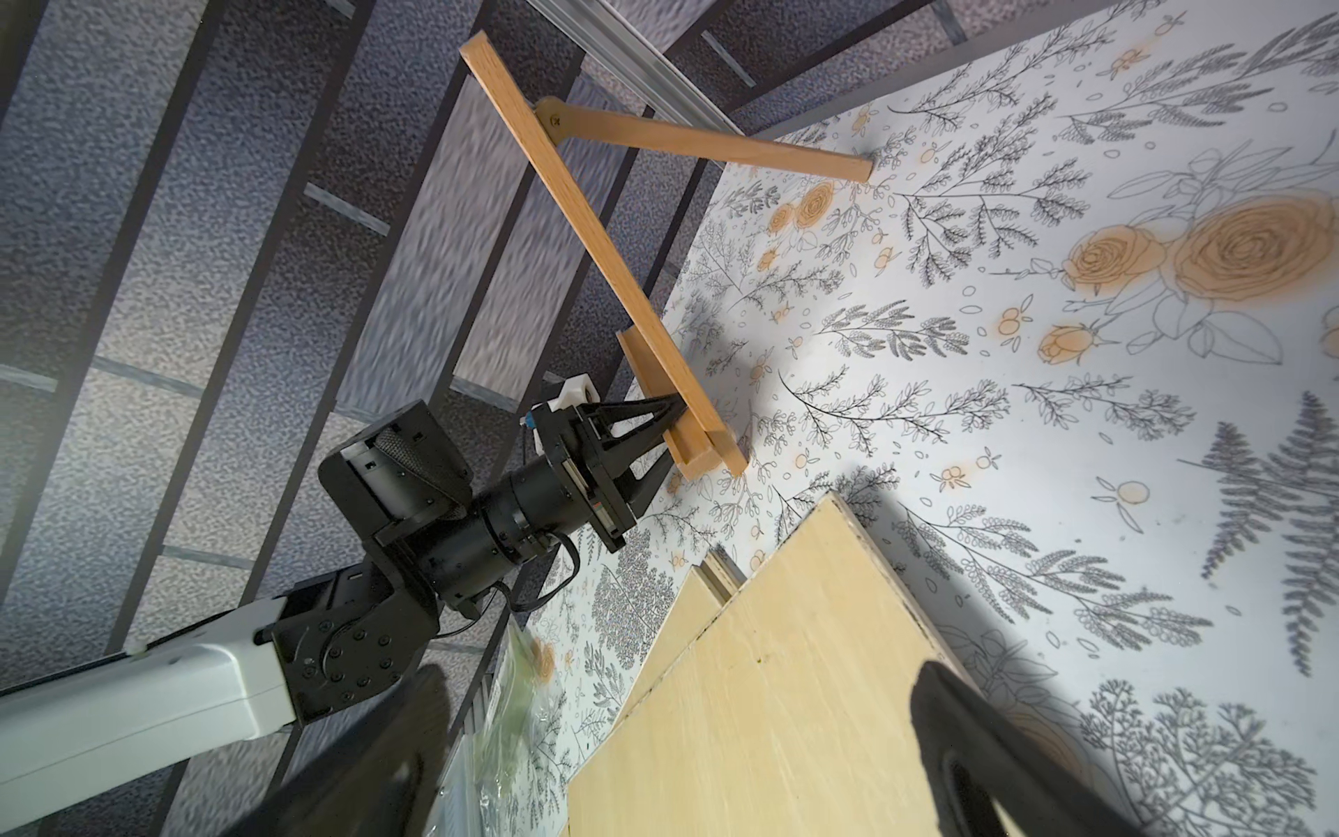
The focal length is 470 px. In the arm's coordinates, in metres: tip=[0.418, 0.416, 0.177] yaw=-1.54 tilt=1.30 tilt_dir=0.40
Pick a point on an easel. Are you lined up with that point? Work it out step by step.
Easel: at (704, 446)
Where the gripper would land if lowered straight down: (1021, 747)
Error right in the image ≈ -0.123 m
Error up in the image ≈ 0.175 m
Image right, in the arm's axes = (cos(yaw), sin(yaw)) = (cos(-1.54), sin(-1.54)) = (0.031, -1.000)
Image up, in the arm's axes = (-sin(yaw), cos(yaw)) = (1.000, 0.031)
Move = error right × image right + error up × image up = -0.123 × (0.031, -1.000) + 0.175 × (1.000, 0.031) = (0.171, 0.128) m
Target = tip + move = (0.418, 0.416) + (0.171, 0.128) = (0.589, 0.544) m
Length of the move = √(0.171² + 0.128²) = 0.214 m
Lined up (within 0.02 m)? 0.214 ≥ 0.02, so no
